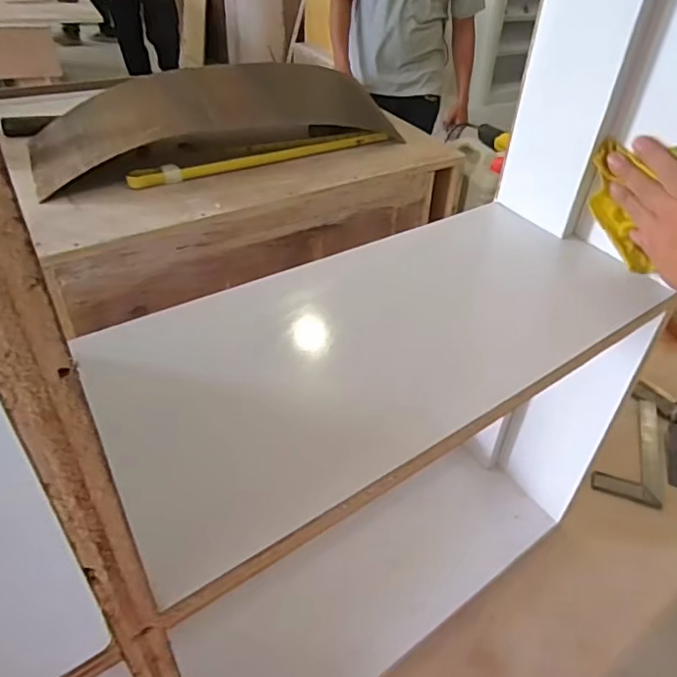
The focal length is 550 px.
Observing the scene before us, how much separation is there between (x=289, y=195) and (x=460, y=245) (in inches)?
16.02

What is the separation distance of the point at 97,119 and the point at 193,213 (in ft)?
0.880

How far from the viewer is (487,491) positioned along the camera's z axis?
0.759 meters

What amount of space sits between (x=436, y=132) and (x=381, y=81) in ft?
0.927

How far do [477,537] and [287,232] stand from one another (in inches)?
21.93

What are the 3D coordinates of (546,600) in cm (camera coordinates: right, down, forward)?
(25.5, 31.7, 67.5)

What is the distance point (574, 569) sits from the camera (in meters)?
0.705

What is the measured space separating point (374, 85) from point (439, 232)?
160.6 cm

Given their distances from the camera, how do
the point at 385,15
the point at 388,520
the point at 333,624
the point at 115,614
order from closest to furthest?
the point at 115,614
the point at 333,624
the point at 388,520
the point at 385,15

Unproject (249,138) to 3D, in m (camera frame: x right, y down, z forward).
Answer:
(-0.163, -0.374, 1.014)

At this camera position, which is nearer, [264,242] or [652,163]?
[652,163]

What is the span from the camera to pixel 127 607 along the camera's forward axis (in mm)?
264

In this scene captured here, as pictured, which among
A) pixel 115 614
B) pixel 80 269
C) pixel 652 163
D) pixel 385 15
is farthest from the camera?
pixel 385 15

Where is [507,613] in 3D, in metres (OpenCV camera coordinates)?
(0.203, 0.324, 0.665)

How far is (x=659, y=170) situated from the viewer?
429 millimetres

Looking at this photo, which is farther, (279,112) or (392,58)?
(392,58)

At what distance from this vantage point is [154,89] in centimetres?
96.4

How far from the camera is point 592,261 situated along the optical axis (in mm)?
534

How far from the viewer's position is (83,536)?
0.714ft

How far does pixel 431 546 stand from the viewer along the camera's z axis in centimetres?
69.7

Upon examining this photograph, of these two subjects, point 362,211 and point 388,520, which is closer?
point 388,520

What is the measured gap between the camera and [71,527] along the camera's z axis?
0.210 meters

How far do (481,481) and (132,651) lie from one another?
0.571 meters
